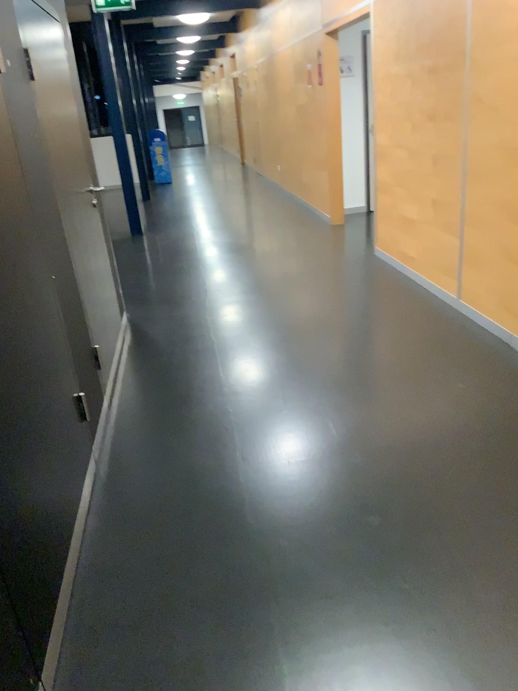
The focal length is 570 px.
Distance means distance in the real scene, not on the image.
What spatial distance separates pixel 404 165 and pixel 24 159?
312 centimetres

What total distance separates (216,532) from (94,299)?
1.63m

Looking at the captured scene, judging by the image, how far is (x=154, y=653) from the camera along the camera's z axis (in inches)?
64.0

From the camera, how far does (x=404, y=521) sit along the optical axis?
6.60 feet

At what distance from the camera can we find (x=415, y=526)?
1983mm

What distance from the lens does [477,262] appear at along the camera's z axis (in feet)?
11.3

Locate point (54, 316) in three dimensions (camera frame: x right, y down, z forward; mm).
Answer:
(-765, -83, 2143)

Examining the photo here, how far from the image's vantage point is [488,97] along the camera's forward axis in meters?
3.08

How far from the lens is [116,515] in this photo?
2.19 metres

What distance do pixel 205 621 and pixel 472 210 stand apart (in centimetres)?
276

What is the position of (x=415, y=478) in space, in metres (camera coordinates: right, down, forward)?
(0.62, 0.55, 2.23)

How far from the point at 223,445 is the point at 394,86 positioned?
3.25 metres

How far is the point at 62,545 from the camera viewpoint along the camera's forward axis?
5.97 ft

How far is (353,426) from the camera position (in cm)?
263

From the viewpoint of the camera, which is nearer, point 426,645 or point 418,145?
point 426,645

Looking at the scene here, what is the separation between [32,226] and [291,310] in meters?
2.36

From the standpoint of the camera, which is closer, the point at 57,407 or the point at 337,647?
the point at 337,647

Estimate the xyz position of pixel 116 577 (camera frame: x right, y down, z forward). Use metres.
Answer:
(-0.47, 0.80, 1.90)

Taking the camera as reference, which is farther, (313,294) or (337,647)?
(313,294)

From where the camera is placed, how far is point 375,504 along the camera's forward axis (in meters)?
2.11

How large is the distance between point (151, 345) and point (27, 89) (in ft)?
6.24

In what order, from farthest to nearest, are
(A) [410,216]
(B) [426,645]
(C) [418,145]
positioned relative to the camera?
(A) [410,216] → (C) [418,145] → (B) [426,645]

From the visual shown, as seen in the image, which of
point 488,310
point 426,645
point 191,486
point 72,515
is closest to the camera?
point 426,645
